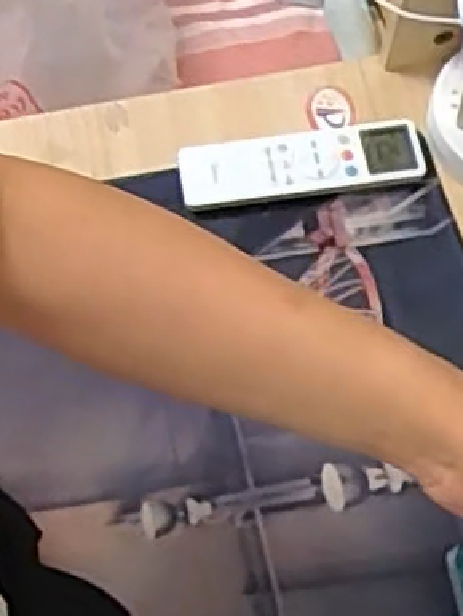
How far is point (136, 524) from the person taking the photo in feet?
2.12

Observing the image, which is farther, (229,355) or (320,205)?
(320,205)

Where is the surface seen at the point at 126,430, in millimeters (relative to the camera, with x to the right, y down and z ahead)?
(-68, 78, 668)

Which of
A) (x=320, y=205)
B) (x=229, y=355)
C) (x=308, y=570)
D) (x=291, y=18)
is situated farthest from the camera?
(x=291, y=18)

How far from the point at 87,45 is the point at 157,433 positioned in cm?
44.5

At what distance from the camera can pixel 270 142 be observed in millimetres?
721

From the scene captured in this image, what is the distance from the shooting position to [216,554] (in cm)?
64.5

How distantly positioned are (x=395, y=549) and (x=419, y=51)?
14.57 inches

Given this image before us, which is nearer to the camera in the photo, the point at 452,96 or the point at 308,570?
the point at 308,570

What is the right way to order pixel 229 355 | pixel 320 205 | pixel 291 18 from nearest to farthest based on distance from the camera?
pixel 229 355 < pixel 320 205 < pixel 291 18

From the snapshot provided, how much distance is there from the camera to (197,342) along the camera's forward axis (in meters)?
0.40

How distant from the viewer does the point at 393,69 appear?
77.9 centimetres

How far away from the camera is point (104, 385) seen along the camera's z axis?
2.225 ft

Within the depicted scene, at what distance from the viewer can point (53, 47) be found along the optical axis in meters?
0.94

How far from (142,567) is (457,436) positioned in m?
0.31

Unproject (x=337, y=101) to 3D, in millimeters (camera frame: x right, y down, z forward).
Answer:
(81, -157, 755)

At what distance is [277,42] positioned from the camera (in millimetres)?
1090

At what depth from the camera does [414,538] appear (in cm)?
64.5

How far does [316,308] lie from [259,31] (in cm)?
75.9

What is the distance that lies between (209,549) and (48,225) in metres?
0.31

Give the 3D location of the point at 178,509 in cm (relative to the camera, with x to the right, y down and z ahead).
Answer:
(-3.4, 12.5, 65.2)

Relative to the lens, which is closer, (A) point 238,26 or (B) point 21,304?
(B) point 21,304

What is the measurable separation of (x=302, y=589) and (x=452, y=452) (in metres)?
0.28
